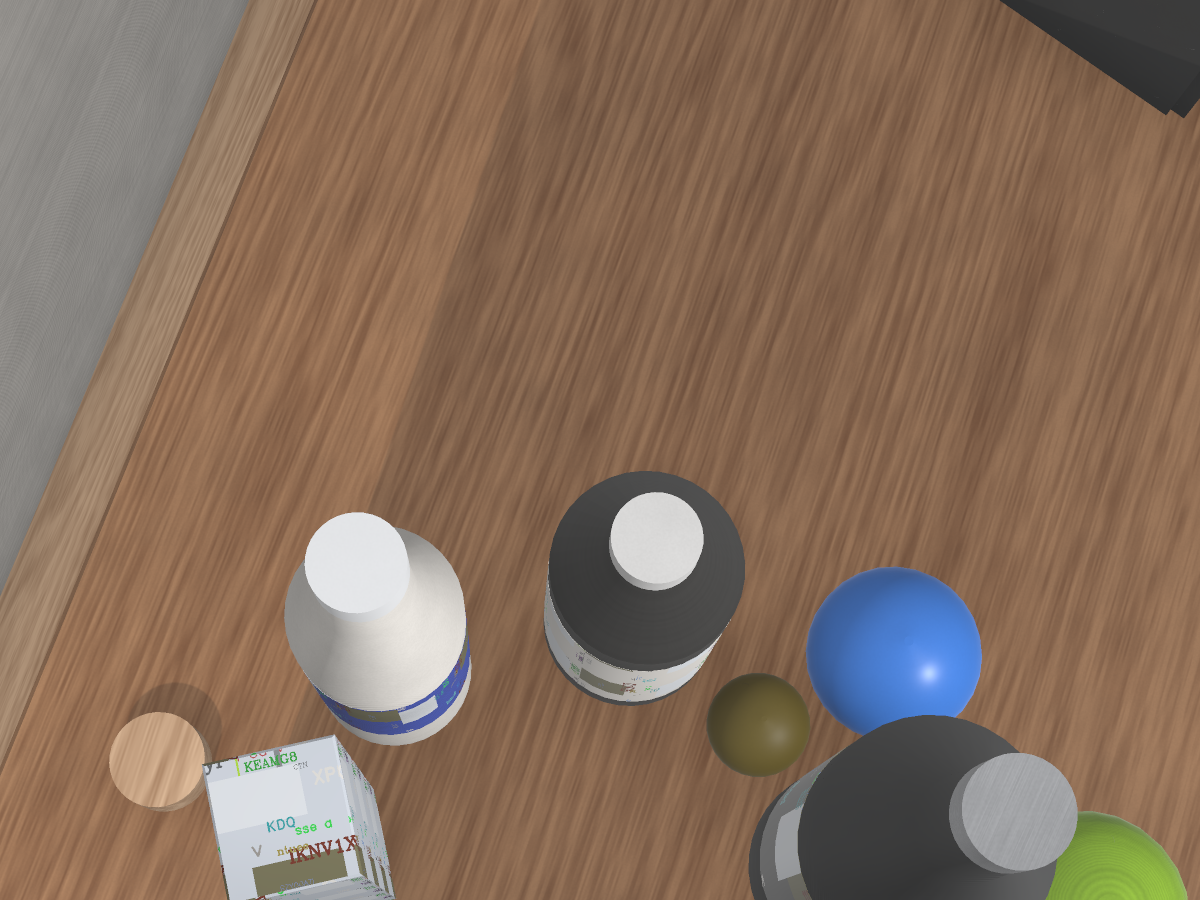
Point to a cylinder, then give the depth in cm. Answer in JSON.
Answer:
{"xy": [159, 761], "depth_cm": 83.8}

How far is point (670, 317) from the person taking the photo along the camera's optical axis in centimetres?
91.0

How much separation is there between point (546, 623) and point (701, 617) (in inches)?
4.30

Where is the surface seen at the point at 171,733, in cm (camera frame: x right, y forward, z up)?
(-16.3, 84.1, -10.8)

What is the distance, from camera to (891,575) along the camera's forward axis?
83.5 centimetres

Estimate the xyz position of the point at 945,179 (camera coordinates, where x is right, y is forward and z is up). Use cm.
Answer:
(14.5, 92.9, 11.3)

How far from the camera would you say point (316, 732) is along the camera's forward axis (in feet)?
2.839

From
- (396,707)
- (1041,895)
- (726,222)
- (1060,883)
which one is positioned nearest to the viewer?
(1041,895)

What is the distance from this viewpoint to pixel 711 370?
90.6 centimetres

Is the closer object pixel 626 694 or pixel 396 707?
pixel 396 707

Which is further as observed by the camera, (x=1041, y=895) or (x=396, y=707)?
(x=396, y=707)

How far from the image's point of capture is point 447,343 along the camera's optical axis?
90.4 cm

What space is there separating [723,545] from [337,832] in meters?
0.174

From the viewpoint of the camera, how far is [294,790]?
660mm

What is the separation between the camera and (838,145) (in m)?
0.931

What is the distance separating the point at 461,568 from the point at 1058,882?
260 millimetres

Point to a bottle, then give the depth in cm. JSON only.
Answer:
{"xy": [917, 820], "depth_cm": 62.6}

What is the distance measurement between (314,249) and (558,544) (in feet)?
0.705

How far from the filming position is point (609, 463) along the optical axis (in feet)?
2.936
